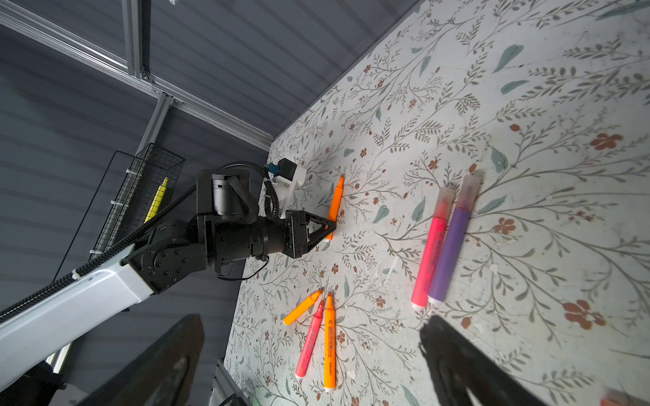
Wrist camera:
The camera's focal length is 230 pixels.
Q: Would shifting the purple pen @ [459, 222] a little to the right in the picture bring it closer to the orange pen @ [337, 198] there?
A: No
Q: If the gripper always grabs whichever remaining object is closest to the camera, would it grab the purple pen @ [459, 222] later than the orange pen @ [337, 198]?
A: No
